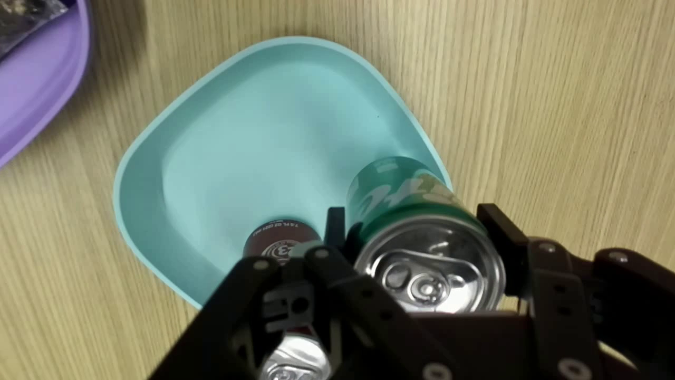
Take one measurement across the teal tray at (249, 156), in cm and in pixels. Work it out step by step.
Real size: about 17.9 cm
Edge pixels: (119, 228), (396, 93)
Size in pixels = sqrt((396 - 119)^2 + (228 - 93)^2) = 308 px
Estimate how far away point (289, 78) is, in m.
0.23
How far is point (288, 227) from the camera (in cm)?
25.3
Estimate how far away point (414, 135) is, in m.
0.23
